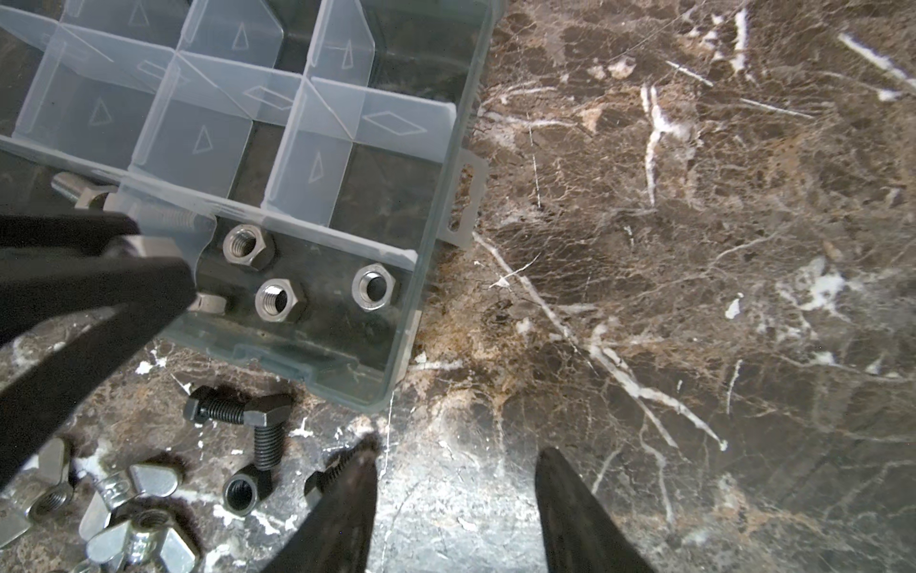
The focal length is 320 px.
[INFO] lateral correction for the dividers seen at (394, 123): left
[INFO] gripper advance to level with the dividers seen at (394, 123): 0.124 meters
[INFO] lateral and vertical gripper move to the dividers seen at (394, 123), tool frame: left 0.031 meters; up 0.082 meters
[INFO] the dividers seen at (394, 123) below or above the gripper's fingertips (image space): above
